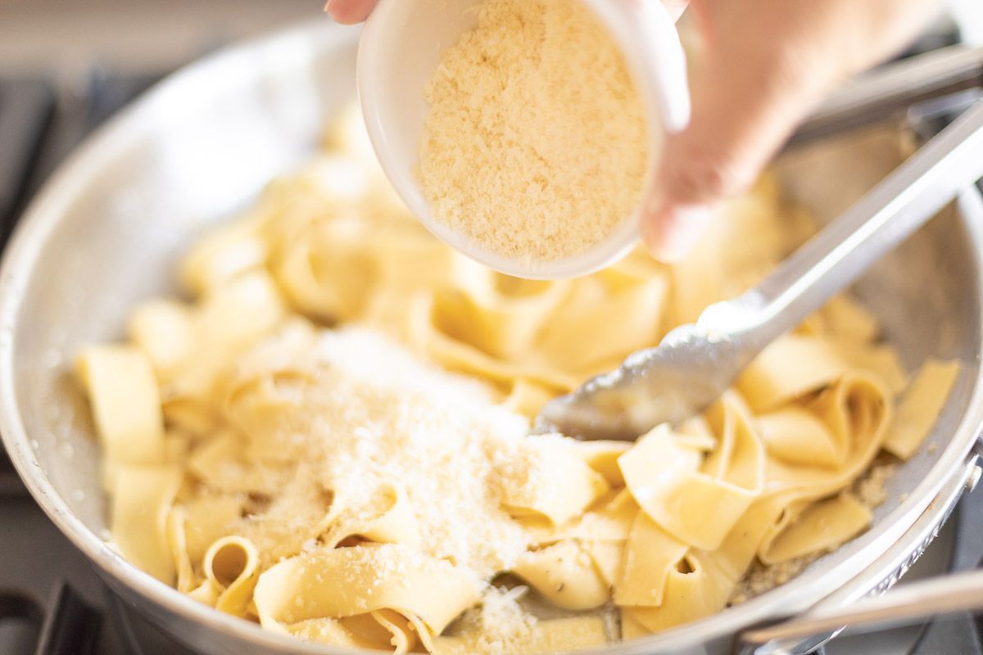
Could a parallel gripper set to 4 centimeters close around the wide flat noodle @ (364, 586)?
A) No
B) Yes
B) Yes
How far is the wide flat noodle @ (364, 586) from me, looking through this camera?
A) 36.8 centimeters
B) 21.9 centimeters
A) 36.8 centimeters
